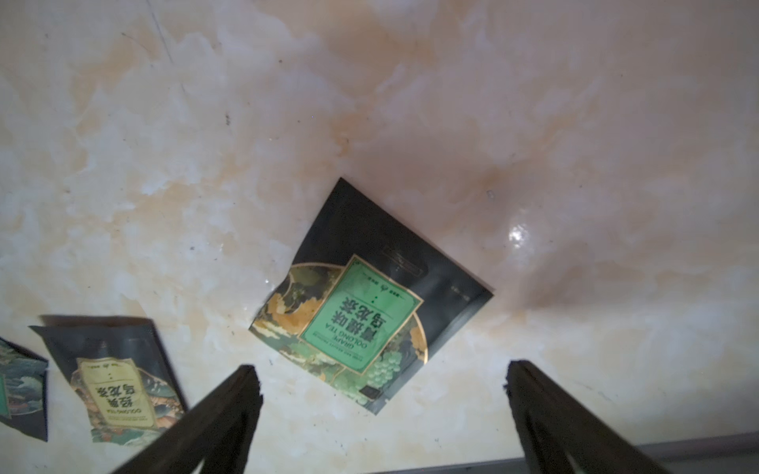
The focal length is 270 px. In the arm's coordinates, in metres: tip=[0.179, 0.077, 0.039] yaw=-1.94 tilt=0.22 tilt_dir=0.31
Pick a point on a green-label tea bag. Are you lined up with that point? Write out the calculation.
Green-label tea bag: pixel (361, 311)
Where the gripper would land: (392, 324)
Gap right in the picture ≈ -0.015 m
Gap up in the picture ≈ 0.005 m
Picture right, in the arm's axes = (cos(yaw), sin(yaw)) = (cos(-1.94), sin(-1.94)) = (-0.361, -0.933)
Picture up, in the arm's axes = (-sin(yaw), cos(yaw)) = (0.933, -0.361)
Move = gap right · picture right + gap up · picture up = -0.015 · (-0.361, -0.933) + 0.005 · (0.933, -0.361) = (0.010, 0.012) m
Target = tip + move = (0.179, 0.077) + (0.010, 0.012) = (0.189, 0.089) m
Length of the move = √(0.010² + 0.012²) = 0.016 m
Lined up (within 0.02 m)? 0.016 < 0.02, so yes
